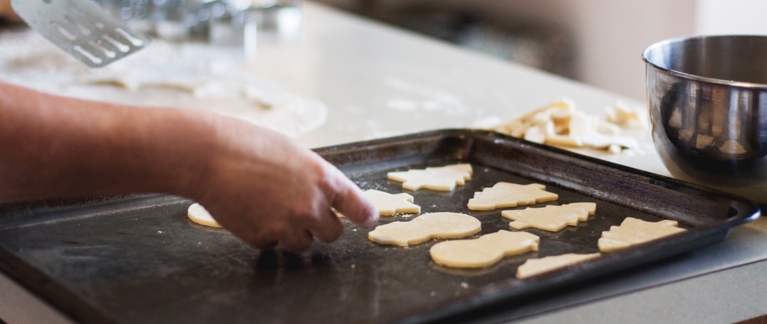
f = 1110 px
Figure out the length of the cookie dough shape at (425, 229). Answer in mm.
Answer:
85 millimetres
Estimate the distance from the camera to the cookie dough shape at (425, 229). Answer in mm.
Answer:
824 millimetres
